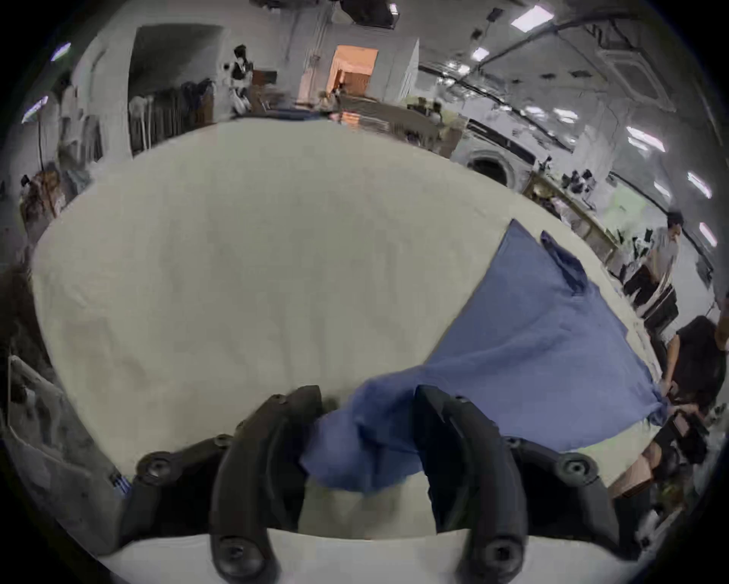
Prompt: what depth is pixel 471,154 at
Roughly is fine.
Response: Maybe 116 cm.

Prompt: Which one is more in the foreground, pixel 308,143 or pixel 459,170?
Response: Pixel 308,143 is nearer the lens.

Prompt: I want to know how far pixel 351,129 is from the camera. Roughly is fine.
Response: About 68 cm from the camera.

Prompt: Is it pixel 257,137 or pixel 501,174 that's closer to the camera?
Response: Looks like pixel 257,137.

